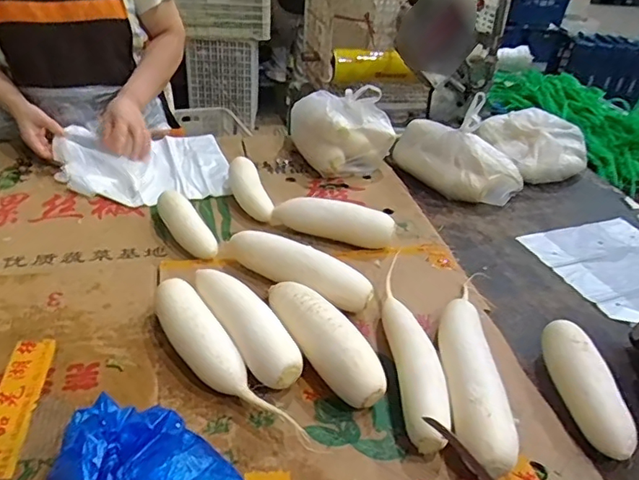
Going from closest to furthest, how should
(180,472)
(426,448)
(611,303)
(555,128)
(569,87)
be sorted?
(180,472) → (426,448) → (611,303) → (555,128) → (569,87)

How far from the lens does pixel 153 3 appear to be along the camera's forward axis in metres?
1.123

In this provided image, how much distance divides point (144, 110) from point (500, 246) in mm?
826

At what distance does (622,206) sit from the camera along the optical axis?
1.150 m

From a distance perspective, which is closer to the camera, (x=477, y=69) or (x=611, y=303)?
(x=611, y=303)

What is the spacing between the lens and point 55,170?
1037 mm

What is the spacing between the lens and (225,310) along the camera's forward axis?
69.2 centimetres

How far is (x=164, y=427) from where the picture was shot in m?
0.508

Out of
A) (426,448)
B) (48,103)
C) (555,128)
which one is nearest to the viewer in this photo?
(426,448)

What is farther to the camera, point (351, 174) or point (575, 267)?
point (351, 174)

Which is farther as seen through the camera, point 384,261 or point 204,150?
point 204,150

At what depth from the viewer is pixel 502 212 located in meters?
1.097

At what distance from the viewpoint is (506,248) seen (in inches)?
38.63

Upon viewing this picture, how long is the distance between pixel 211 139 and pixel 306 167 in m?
0.239

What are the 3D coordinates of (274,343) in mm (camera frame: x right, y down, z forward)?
(-57, 130, 647)

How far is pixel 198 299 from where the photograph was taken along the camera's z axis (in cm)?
70.1

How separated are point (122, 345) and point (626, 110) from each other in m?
1.467

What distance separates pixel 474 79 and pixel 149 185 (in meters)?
0.860

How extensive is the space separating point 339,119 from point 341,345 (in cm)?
58.8

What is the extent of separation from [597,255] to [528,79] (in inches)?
29.39

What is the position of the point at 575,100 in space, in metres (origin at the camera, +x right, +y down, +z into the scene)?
(0.732, -0.399, 1.476)

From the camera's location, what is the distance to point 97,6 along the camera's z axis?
1032 millimetres

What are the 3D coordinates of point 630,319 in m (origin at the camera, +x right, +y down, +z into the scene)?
(0.507, 0.129, 0.843)
